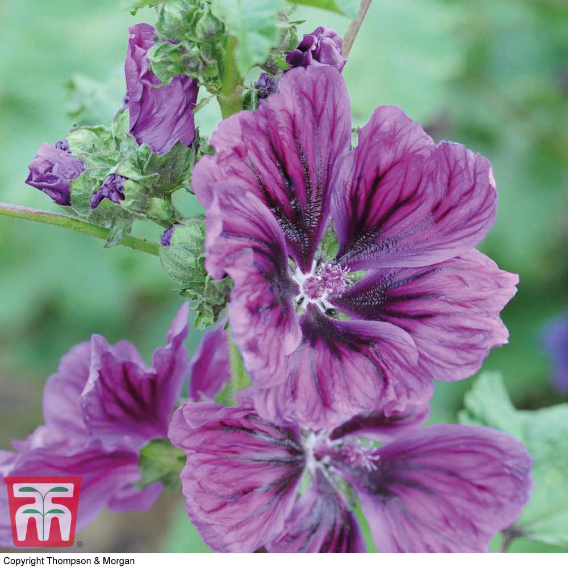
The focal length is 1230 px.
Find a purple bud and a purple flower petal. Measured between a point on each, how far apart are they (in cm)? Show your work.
Purple bud: pixel (155, 101), depth: about 20.5 cm
Purple flower petal: pixel (287, 154), depth: about 20.1 cm
Difference across the image: about 2.4 cm
Depth difference = 20.5 - 20.1 = 0.4 cm
Distance = sqrt(difference across the image^2 + depth difference^2) = sqrt(2.4^2 + 0.4^2) = 2.4 cm
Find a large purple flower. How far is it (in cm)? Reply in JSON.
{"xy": [385, 482], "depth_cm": 23.2}
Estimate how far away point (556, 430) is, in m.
0.286
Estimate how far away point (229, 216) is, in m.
0.188
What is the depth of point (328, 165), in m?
0.206
